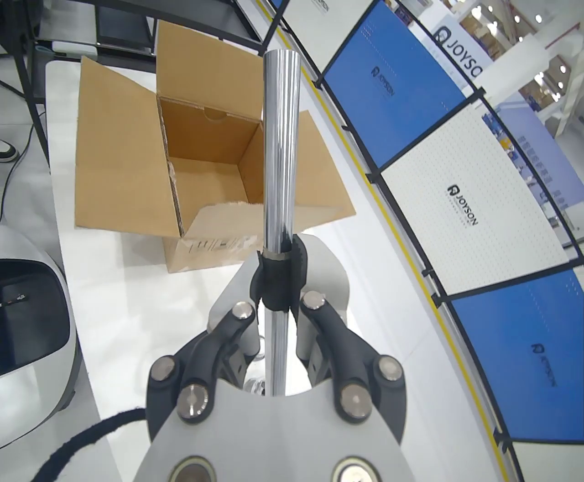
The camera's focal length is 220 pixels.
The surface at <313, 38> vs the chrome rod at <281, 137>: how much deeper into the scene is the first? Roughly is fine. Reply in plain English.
From the camera, the surface at <313, 38> is more distant than the chrome rod at <281, 137> by 263 cm.
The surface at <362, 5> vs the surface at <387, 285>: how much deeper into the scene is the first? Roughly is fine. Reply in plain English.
From the camera, the surface at <362, 5> is more distant than the surface at <387, 285> by 29 cm.
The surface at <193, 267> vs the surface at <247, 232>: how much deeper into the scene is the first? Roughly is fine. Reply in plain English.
From the camera, the surface at <193, 267> is more distant than the surface at <247, 232> by 9 cm.
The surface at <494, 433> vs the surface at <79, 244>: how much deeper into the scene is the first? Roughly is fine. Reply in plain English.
From the camera, the surface at <494, 433> is more distant than the surface at <79, 244> by 152 cm.
